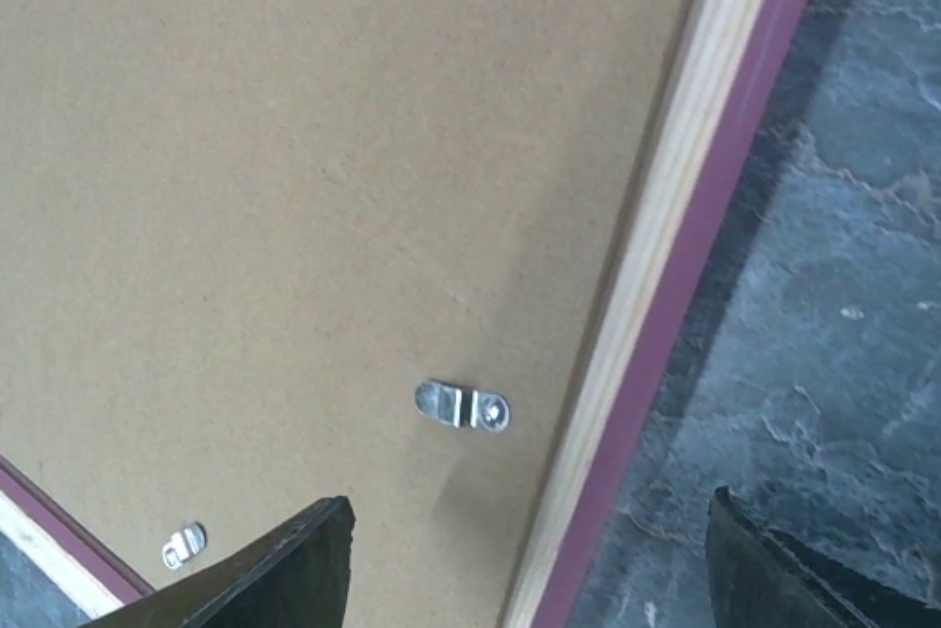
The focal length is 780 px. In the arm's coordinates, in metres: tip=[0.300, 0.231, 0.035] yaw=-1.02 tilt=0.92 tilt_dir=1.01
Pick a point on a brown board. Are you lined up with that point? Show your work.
Brown board: at (216, 209)
Going straight down, the gripper lands at: (546, 505)
Error right in the picture ≈ -0.096 m
Error up in the picture ≈ 0.067 m
Picture right, in the arm's axes = (cos(yaw), sin(yaw)) = (cos(-1.02), sin(-1.02)) = (0.523, -0.852)
Picture up, in the arm's axes = (-sin(yaw), cos(yaw)) = (0.852, 0.523)
Move = error right * picture right + error up * picture up = -0.096 * (0.523, -0.852) + 0.067 * (0.852, 0.523) = (0.007, 0.117) m
New position = tip + move = (0.300, 0.231) + (0.007, 0.117) = (0.307, 0.348) m
Length of the move = sqrt(0.007^2 + 0.117^2) = 0.117 m
Lined up (within 0.02 m)? 0.117 >= 0.02, so no
